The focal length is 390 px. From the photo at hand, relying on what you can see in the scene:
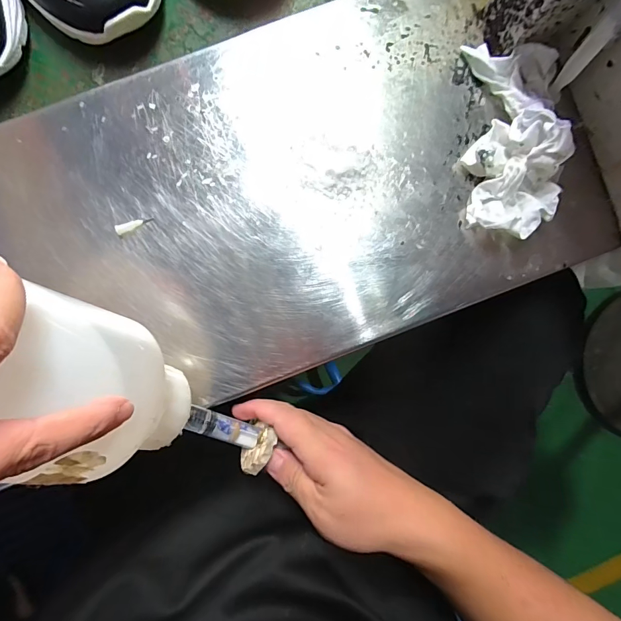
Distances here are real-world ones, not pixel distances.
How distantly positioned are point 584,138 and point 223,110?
0.840 feet

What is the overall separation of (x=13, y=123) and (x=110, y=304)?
138 millimetres

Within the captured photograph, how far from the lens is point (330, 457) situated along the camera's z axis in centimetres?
24.7

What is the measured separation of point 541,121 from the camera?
0.243m

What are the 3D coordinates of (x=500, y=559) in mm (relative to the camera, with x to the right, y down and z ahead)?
(126, 165, 255)

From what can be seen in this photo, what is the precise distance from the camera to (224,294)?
272 millimetres

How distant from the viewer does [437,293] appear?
27.6cm

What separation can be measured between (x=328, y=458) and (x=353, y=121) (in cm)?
23.0

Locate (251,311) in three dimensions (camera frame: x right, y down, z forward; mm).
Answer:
(-42, 1, 274)

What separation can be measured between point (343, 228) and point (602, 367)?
3.229 ft

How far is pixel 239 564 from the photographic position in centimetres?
23.4

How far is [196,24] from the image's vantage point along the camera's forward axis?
0.297 m

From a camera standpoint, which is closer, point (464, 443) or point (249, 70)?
point (249, 70)

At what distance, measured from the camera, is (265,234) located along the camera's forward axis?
27.1cm

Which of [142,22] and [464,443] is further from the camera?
[464,443]

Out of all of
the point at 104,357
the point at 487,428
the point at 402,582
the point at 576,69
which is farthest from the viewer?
the point at 487,428

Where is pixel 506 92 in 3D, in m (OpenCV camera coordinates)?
(0.133, -0.148, 0.261)

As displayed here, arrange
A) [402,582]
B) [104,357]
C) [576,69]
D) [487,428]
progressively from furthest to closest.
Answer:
[487,428] > [402,582] > [576,69] > [104,357]

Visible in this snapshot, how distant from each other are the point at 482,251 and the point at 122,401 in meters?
0.246

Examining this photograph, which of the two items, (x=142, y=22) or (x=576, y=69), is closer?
(x=576, y=69)

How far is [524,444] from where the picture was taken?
1.099ft

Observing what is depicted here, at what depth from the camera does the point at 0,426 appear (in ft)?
0.457

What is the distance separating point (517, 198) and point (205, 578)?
31.4cm
